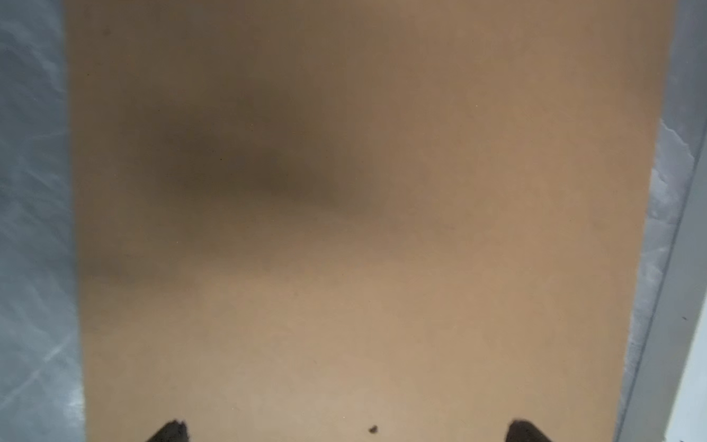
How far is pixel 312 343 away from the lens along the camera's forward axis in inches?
6.25

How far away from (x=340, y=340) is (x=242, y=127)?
3.81 inches

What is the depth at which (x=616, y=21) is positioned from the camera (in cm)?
20.3

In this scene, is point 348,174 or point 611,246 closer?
point 348,174

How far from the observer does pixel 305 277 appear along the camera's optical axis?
6.11 inches

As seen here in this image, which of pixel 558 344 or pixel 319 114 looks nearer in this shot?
pixel 319 114

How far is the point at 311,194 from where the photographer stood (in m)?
0.154

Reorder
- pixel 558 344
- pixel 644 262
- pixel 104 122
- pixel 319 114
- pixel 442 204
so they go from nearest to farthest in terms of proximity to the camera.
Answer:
pixel 104 122
pixel 319 114
pixel 442 204
pixel 558 344
pixel 644 262

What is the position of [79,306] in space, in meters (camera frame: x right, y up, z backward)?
(-0.100, -0.029, -0.128)

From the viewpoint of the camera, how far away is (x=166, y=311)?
138mm

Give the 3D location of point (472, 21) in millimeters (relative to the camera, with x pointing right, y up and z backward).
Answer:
(56, 87, -173)

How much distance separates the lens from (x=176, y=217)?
0.137 meters

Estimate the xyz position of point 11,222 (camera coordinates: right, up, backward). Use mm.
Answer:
(-117, -1, -121)

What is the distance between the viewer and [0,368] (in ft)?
0.400

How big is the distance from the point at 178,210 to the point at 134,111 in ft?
0.118

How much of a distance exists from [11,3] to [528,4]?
210 millimetres

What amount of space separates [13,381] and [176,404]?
55 mm

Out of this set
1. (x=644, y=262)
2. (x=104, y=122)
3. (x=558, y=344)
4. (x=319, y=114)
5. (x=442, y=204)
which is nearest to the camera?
(x=104, y=122)

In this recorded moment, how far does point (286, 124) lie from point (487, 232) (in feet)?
0.372

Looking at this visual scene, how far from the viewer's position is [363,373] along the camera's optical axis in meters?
0.169

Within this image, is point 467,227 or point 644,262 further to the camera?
point 644,262

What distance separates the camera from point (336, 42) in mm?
152

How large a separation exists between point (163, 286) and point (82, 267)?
0.090 feet
